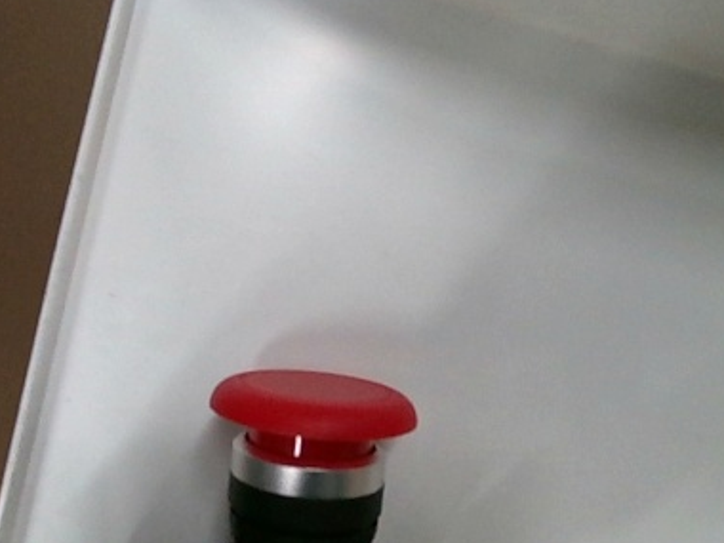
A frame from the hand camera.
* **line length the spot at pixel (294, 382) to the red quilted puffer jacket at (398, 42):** No red quilted puffer jacket in view.
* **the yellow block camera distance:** Not in frame.
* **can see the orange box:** No.
